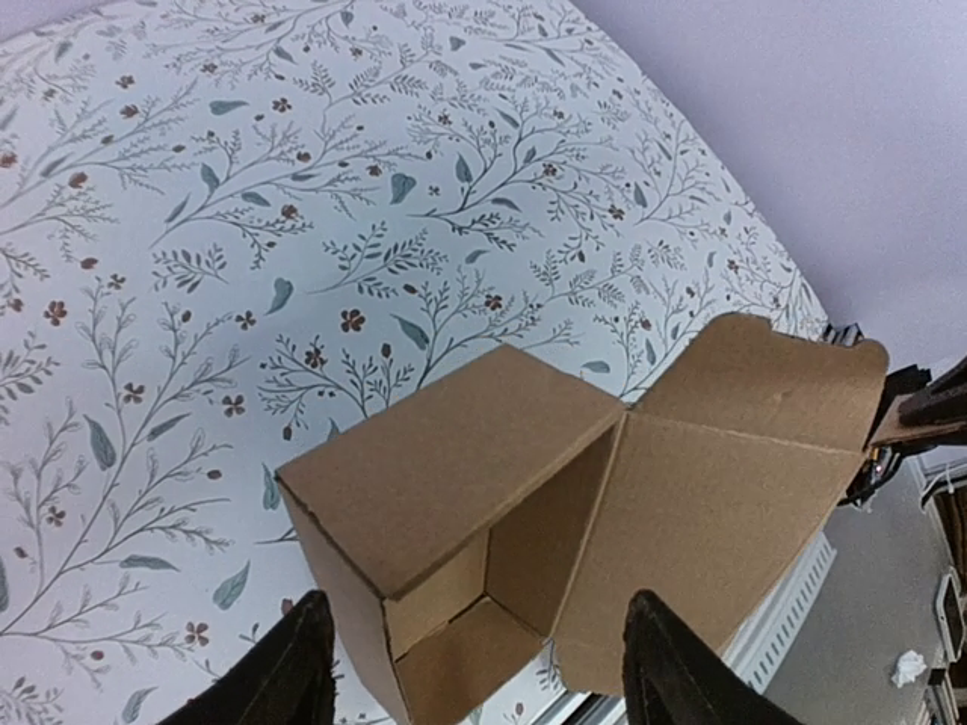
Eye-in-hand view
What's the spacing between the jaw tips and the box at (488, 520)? 3 cm.
